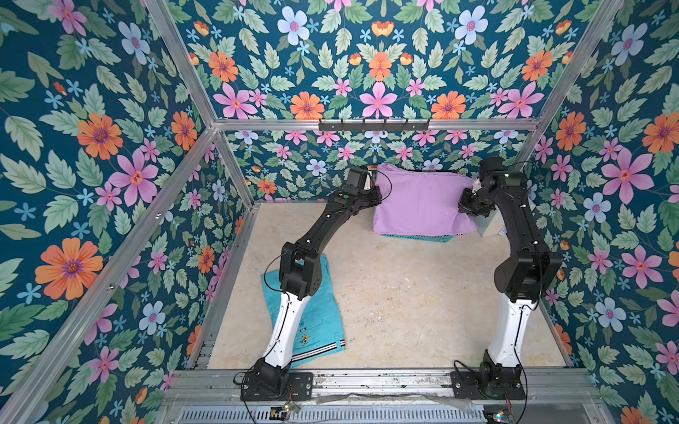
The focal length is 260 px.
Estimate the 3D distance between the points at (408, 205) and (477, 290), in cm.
40.1
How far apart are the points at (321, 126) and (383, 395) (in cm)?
89.1
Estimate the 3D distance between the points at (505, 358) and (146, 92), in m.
1.15
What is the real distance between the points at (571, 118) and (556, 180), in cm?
20.1
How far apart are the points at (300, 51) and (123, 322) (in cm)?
86.9
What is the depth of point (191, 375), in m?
0.78
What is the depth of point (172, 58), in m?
0.77
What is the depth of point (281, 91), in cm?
87.0
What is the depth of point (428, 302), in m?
0.92
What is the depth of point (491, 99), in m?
0.90
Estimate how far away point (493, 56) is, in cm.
79.5
